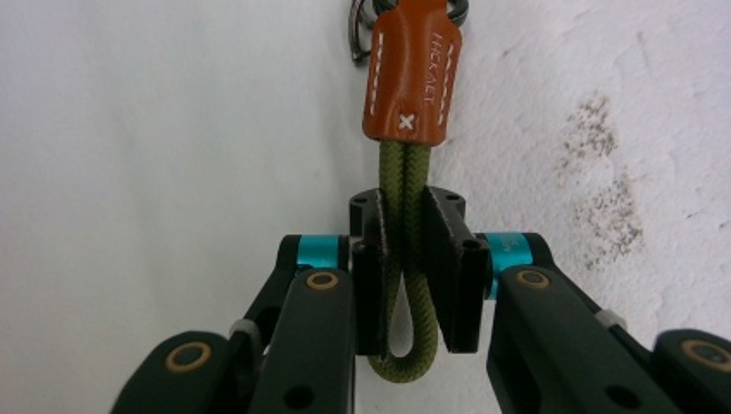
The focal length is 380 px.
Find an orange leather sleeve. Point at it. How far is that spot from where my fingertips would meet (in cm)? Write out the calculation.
Where the fingertips would meet: at (394, 228), depth ≈ 11.2 cm
Orange leather sleeve: at (418, 38), depth ≈ 8.4 cm
Forward = object depth - fingertip depth = 8.4 - 11.2 = -2.8 cm
Right of the fingertips ≈ 0.3 cm
Down from the fingertips ≈ -4.4 cm
Total distance = √(forward² + right² + down²) = √((-2.8)² + 0.3² + (-4.4)²) = 5.2 cm
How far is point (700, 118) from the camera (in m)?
0.119
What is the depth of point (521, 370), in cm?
6.3
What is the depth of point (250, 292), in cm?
11.9
